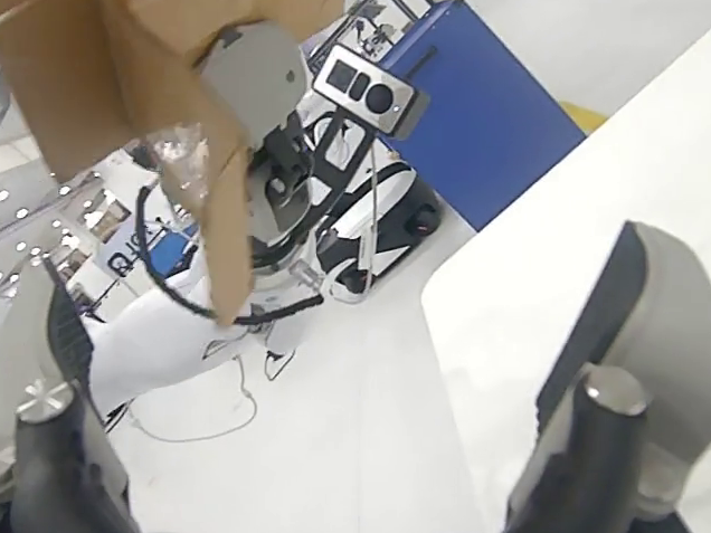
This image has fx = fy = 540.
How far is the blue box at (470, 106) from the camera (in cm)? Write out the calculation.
Actual size: about 38.5 cm
Edges: (409, 163), (519, 62)
Size in pixels = sqrt((519 - 409)^2 + (163 - 62)^2) = 149 px
Depth = focal length * actual size / size in pixels = 540 * 38.5 / 149 = 139.5 cm
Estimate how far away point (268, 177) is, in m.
0.270
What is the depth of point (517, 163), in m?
1.501
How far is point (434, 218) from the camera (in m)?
2.651
